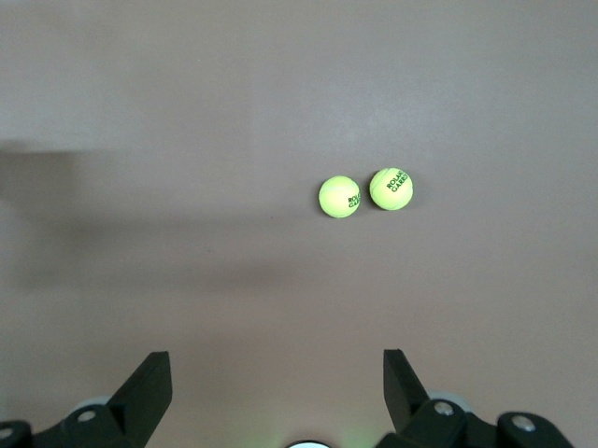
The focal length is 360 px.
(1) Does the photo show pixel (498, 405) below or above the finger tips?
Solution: Below.
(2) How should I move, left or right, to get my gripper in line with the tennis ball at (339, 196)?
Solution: Right.
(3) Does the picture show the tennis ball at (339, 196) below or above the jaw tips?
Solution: Above.
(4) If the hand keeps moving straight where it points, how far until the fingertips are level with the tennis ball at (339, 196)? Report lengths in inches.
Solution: 16.4 inches.
